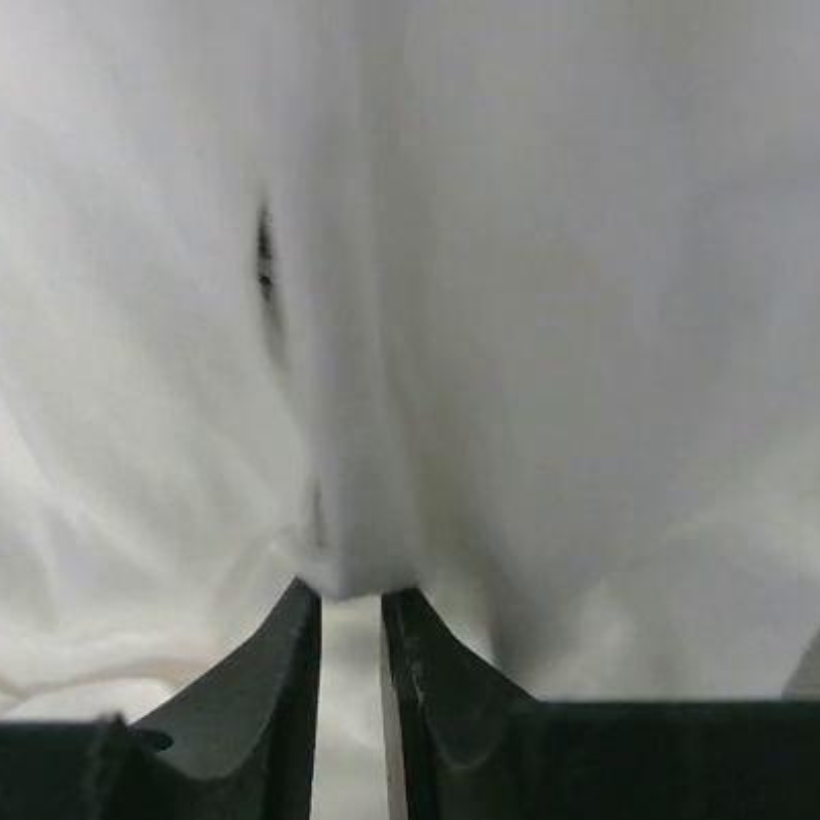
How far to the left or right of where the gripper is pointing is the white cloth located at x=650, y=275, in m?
Around 0.040 meters right.
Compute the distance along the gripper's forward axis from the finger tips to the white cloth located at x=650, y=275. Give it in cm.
0.7 centimeters in the pointing direction.
